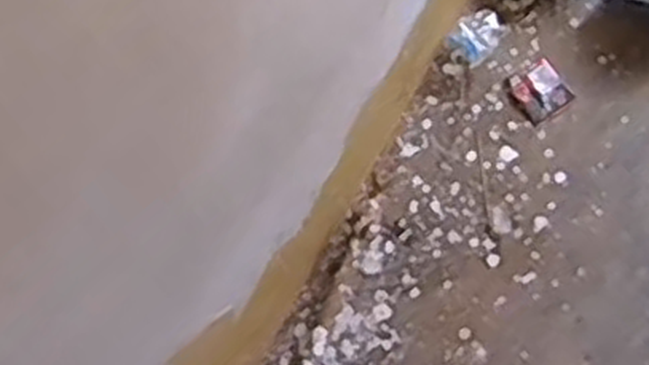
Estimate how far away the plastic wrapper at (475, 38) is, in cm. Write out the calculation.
Edges: (492, 11), (459, 61)
Real span ≈ 9.9 cm
Span in the image = √((492 - 459)² + (61 - 11)²) = 60 px
Focal length ≈ 1000 px
Depth = focal length · real span / span in the image = 1000 · 9.9 / 60 = 165.0 cm
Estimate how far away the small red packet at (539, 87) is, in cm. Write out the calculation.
Edges: (521, 70), (554, 115)
Real span ≈ 9.1 cm
Span in the image = √((554 - 521)² + (115 - 70)²) = 56 px
Depth = focal length · real span / span in the image = 1000 · 9.1 / 56 = 162.5 cm
